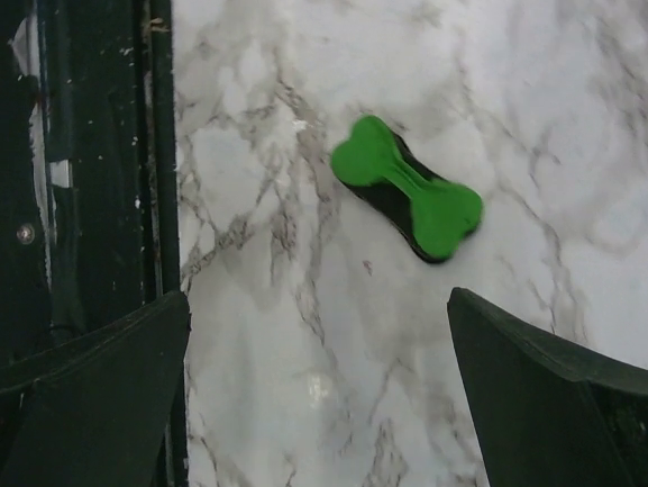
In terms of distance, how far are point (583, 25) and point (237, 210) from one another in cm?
19.4

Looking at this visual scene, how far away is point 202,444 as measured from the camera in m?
0.249

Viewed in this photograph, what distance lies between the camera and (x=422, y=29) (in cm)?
21.9

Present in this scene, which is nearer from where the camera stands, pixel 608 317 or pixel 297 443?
pixel 608 317

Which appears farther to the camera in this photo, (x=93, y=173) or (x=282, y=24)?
(x=93, y=173)

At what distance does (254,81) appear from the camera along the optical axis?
0.239 metres

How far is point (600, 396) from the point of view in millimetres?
65

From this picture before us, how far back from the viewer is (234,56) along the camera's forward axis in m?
0.242

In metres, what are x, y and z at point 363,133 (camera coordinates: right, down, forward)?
(0.019, -0.052, 0.207)

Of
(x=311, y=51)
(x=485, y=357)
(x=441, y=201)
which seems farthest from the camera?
(x=311, y=51)

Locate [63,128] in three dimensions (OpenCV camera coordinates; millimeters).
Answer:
(-155, -68, 264)

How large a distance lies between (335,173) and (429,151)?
0.050 metres

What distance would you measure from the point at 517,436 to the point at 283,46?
21.3 centimetres

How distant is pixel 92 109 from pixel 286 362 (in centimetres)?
18.6

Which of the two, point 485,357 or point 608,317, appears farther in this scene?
point 608,317

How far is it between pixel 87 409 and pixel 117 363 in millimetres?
14

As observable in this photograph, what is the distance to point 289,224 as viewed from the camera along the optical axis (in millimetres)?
236

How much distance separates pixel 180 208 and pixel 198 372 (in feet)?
0.305

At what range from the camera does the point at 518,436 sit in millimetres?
96

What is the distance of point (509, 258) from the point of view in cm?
21.2

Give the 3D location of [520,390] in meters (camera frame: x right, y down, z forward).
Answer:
(0.043, 0.032, 0.094)

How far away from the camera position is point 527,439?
91 millimetres

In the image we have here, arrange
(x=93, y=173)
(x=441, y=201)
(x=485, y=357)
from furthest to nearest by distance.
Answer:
(x=93, y=173), (x=441, y=201), (x=485, y=357)
